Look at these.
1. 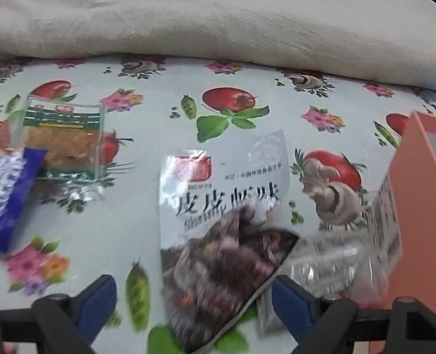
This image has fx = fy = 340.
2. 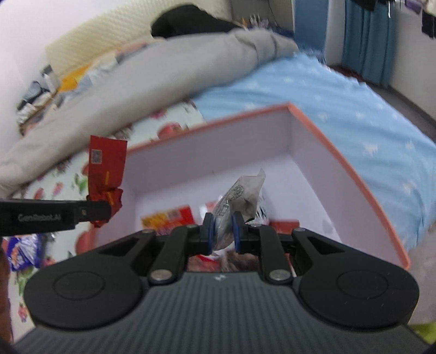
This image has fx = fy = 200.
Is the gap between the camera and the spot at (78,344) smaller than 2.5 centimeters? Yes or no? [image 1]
No.
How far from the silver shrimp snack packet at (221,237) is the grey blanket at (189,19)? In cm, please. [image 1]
38.0
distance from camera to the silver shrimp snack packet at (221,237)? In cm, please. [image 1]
23.3
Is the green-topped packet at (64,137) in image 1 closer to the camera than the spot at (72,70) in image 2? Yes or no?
Yes.
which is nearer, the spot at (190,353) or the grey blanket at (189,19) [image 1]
spot at (190,353)
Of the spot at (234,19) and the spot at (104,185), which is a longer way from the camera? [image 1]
spot at (234,19)
